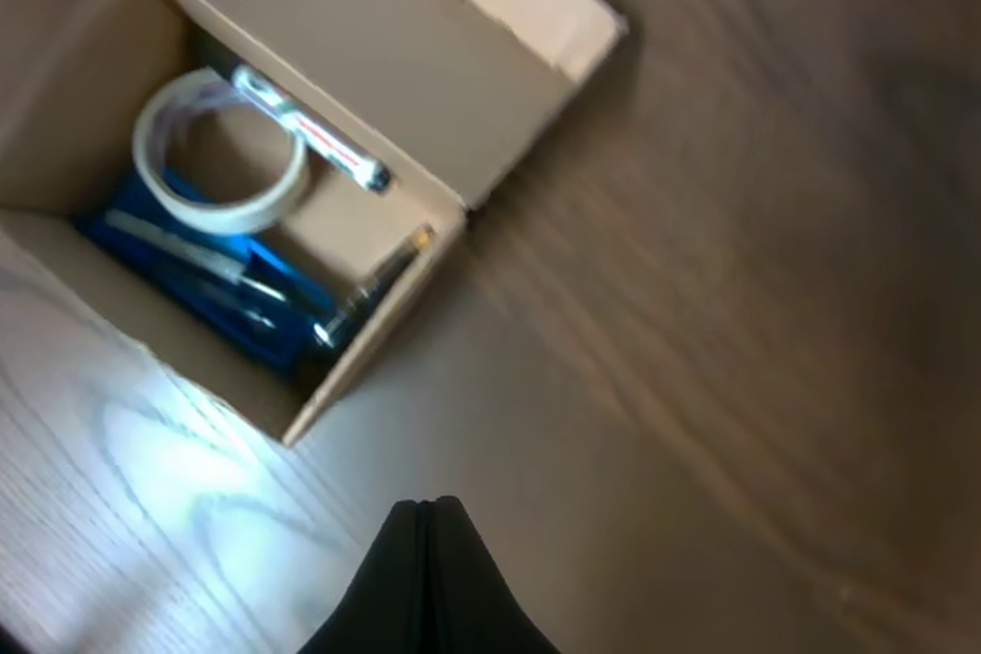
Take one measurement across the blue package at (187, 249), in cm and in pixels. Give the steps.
Physical span ≈ 14.8 cm
Endpoints: (114, 196), (311, 339)
Span in pixels = √((311 - 114)² + (339 - 196)²) = 243 px
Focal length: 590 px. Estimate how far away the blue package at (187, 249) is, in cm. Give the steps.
Depth = focal length × physical span / span in pixels = 590 × 14.8 / 243 = 35.9 cm
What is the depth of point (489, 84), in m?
0.30
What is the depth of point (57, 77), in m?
0.27
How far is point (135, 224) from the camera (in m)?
0.33
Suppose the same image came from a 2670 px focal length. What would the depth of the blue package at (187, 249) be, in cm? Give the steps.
Depth = focal length × physical span / span in pixels = 2670 × 14.8 / 243 = 162.6 cm
